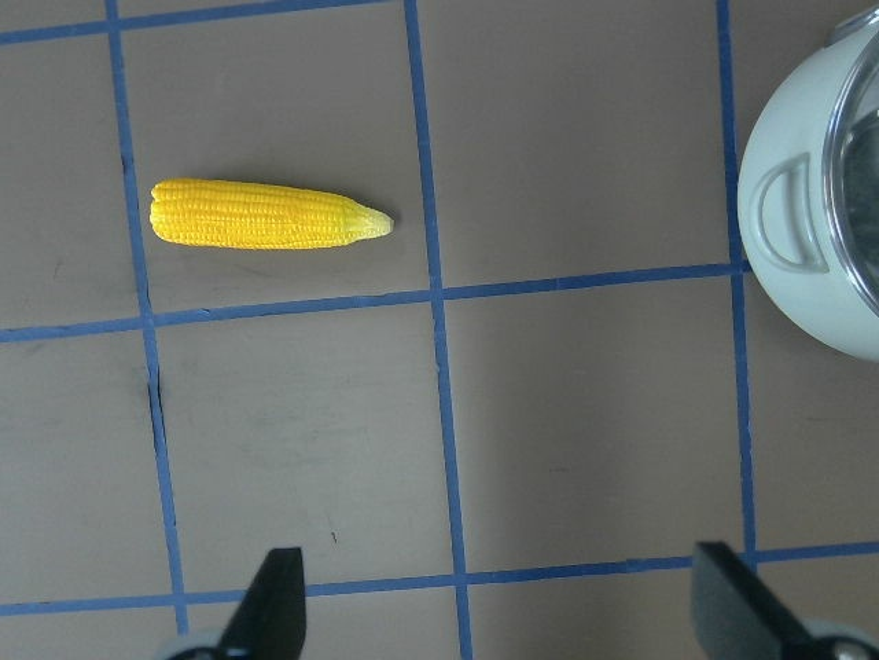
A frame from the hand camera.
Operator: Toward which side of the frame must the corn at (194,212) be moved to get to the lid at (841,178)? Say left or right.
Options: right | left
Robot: right
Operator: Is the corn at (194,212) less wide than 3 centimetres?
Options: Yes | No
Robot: No
